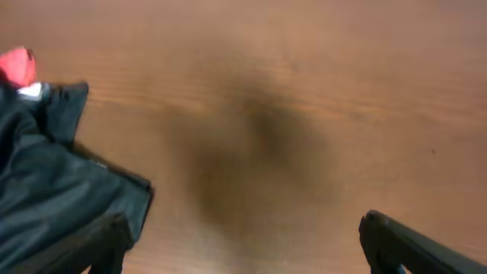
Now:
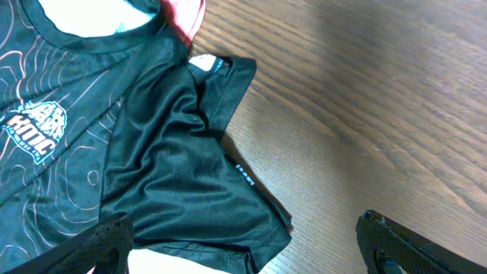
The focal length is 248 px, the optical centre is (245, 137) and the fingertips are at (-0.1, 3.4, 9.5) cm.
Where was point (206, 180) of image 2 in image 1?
[62, 183]
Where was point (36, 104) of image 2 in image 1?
out of view
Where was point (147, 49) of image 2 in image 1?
out of view
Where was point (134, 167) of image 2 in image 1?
out of view
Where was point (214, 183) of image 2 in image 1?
[69, 182]
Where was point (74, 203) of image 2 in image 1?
out of view
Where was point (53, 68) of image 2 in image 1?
out of view
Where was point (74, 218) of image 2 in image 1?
out of view
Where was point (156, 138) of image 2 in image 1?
[3, 170]
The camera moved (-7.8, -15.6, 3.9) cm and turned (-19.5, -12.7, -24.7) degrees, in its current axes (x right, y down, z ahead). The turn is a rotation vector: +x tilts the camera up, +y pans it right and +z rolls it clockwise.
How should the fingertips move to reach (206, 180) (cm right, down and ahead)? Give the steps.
Match in image 1: (62, 183)
Lens distortion: small
Corrected for the turn = (62, 183) rotated by (19.5, 12.7, 24.7) degrees = (144, 36)
Disparity in y = 36 - 180 = -144 px
Pixels from centre = 36 - 137 = -101 px
Depth = (focal length · move down - pixels from centre · move ahead) / disparity = (248 · (-15.6) - (-101) · 3.9) / (-144) = (-3868.8 - (-393.9)) / (-144) = -3474.9 / (-144) = 24.1 cm
Right of the camera = (x - centre x) · depth / focal length = (206 - 245) · 24.1 / 248 = -3.8 cm
Down from the camera = (y - centre y) · depth / focal length = (180 - 137) · 24.1 / 248 = 4.2 cm
From the fingertips = (right, down, depth) - fingertips = (-3.8, 4.2, 24.1) - (-0.1, 3.4, 9.5) = (-3.7, 0.8, 14.6) cm
Would closing now pinch that exact spot? no
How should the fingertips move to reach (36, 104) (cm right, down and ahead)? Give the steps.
Match in image 1: out of view, so can't triangulate
Estimated depth ≈ 24.8 cm
Right of the camera ≈ -21.2 cm
Down from the camera ≈ -3.3 cm
From the fingertips = (right, down, depth) - fingertips = (-21.2, -3.3, 24.8) - (-0.1, 3.4, 9.5) = (-21.1, -6.7, 15.3) cm
Would closing now pinch that exact spot? no
